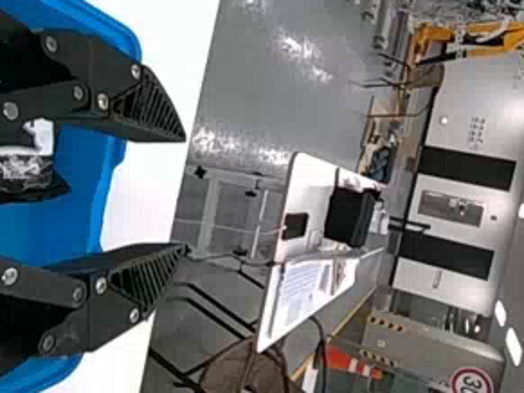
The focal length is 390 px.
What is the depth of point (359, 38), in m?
3.592
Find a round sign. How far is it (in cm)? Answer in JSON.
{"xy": [470, 381], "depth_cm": 427.8}
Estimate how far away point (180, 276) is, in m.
1.878
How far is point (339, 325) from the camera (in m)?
5.834
